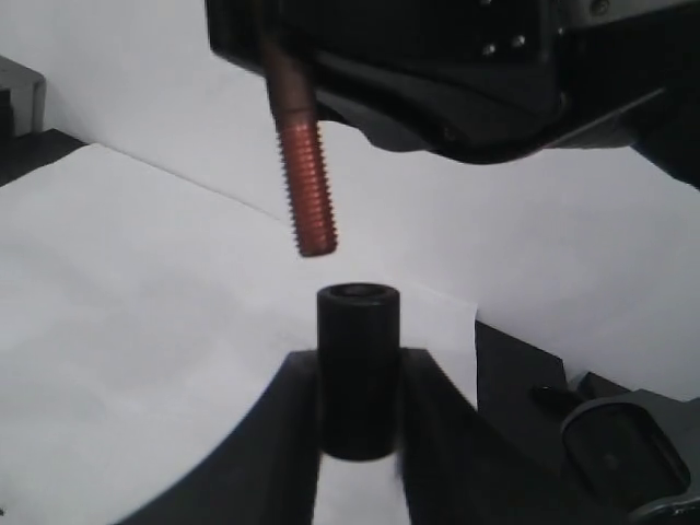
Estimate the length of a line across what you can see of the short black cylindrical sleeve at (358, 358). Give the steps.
Real size ≈ 3.5 cm
Endpoints: (357, 283), (361, 460)
Size in the image = √((361 - 357)² + (460 - 283)²) = 177 px
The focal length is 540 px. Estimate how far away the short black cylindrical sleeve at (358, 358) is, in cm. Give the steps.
Depth = focal length × real size / size in the image = 540 × 3.5 / 177 = 10.7 cm
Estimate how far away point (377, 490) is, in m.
0.453
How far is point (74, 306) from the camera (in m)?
0.499
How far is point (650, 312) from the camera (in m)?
0.646
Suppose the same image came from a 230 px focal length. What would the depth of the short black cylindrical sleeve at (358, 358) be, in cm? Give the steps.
Depth = focal length × real size / size in the image = 230 × 3.5 / 177 = 4.5 cm
